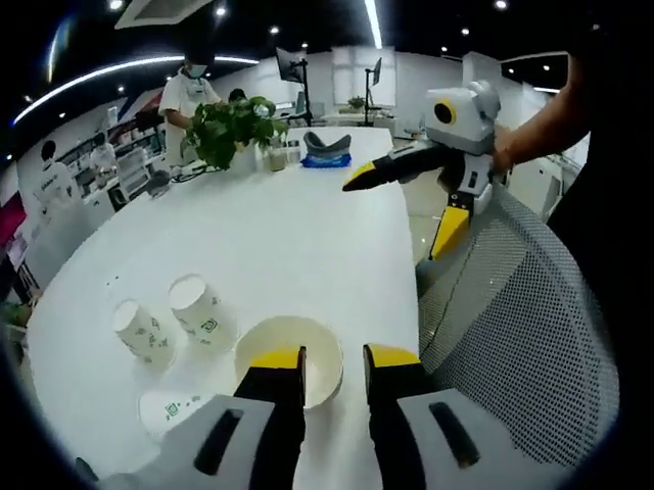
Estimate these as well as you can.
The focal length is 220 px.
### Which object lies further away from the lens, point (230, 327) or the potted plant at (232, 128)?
The potted plant at (232, 128).

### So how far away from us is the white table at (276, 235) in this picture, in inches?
16.3 inches.

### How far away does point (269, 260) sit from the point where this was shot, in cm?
35.4 centimeters.

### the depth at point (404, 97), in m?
4.262 meters.

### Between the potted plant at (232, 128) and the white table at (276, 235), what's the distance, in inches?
17.5 inches.

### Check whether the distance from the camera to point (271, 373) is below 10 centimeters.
Yes.

